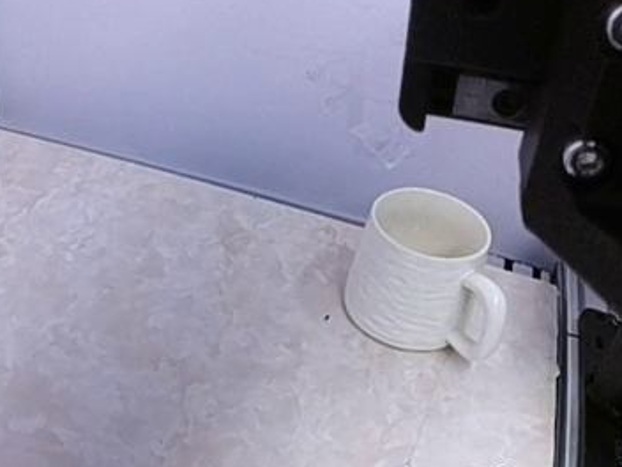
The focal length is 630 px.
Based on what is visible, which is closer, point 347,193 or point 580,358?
point 580,358

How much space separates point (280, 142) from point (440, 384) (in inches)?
12.95

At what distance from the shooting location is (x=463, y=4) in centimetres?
8.9

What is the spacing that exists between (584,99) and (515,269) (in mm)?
551

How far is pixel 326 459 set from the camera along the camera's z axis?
369 millimetres

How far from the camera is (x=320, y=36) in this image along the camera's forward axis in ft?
1.91

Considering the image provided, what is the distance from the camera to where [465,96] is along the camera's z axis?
109 mm

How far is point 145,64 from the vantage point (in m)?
0.65

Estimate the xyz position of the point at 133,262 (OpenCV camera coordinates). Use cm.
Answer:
(-14.5, 2.2, 49.7)

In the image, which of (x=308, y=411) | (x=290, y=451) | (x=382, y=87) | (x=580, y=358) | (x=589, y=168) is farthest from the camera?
(x=382, y=87)

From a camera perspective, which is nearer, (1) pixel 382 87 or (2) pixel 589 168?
(2) pixel 589 168

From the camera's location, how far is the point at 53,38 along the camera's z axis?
2.200ft

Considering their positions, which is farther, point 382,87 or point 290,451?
point 382,87

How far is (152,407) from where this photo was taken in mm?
383

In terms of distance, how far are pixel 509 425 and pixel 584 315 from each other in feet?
0.49

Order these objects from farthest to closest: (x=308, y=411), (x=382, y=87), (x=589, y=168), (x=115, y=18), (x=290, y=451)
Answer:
1. (x=115, y=18)
2. (x=382, y=87)
3. (x=308, y=411)
4. (x=290, y=451)
5. (x=589, y=168)

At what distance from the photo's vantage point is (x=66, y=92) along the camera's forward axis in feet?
2.32

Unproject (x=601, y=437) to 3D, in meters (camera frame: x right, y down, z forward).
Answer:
(0.204, 0.141, 0.388)

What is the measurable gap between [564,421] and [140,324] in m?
0.32

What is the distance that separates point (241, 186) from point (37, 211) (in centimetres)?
23.8

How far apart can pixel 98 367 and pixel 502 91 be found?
367 millimetres

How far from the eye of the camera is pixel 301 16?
1.887 ft

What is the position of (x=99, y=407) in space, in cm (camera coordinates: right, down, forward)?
(-13.7, 11.0, 37.7)
